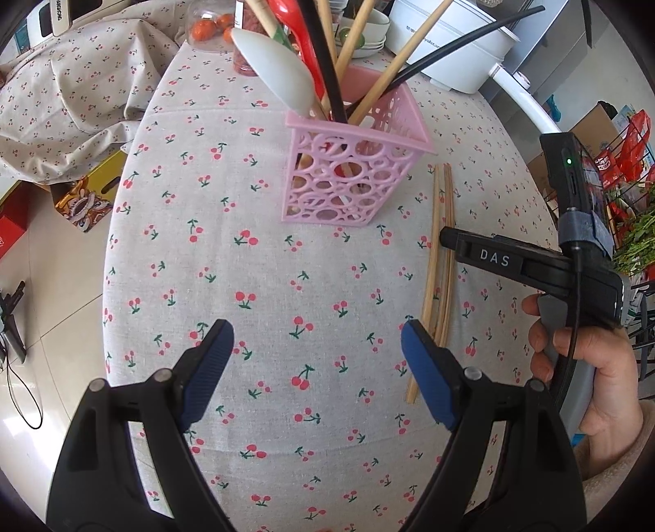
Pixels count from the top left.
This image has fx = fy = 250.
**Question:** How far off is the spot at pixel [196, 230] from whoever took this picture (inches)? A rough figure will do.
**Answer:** 7 in

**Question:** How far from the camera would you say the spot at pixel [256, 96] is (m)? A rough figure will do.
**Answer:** 0.23 m

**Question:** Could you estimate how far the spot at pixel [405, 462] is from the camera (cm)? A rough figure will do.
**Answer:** 14 cm

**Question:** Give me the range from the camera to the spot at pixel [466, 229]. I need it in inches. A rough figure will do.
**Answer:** 9 in

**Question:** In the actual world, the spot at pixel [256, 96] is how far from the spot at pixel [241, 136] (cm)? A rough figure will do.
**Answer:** 7 cm

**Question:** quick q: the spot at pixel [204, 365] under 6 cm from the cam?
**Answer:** no

